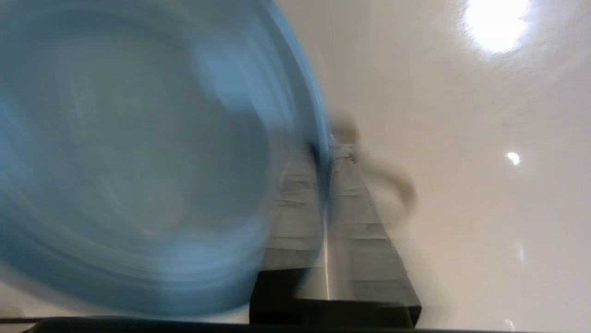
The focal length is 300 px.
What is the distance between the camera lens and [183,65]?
0.14 metres

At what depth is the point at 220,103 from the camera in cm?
15.0

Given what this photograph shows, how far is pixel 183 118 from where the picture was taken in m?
0.15

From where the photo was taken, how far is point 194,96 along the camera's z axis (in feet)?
0.49

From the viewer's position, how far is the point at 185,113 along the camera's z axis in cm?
15.2

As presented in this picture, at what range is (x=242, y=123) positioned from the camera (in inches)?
5.89

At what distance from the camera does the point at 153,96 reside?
149mm
